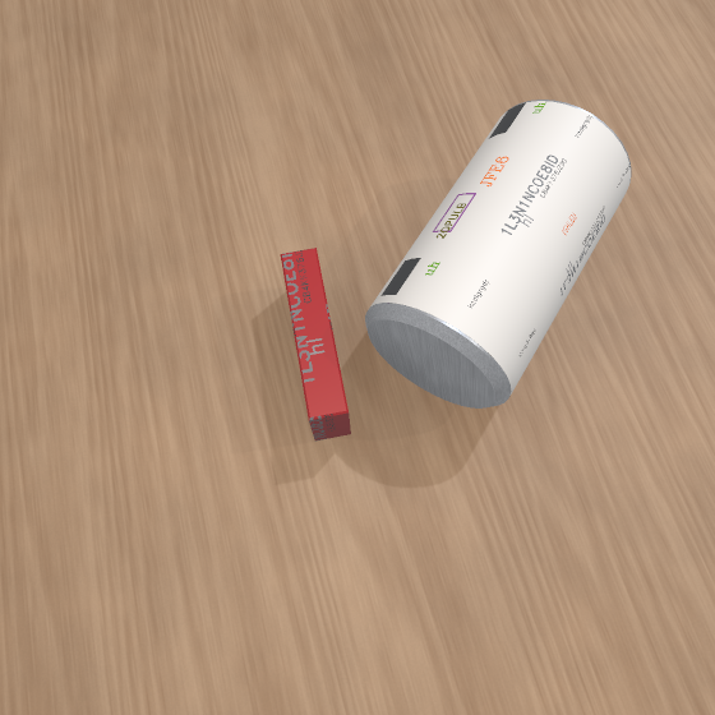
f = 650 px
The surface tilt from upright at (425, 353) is 0°.
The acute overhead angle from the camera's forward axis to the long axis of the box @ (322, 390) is 8°.
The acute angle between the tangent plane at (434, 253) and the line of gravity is 57°.
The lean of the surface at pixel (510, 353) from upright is 40°.
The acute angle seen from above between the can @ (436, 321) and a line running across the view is 58°.
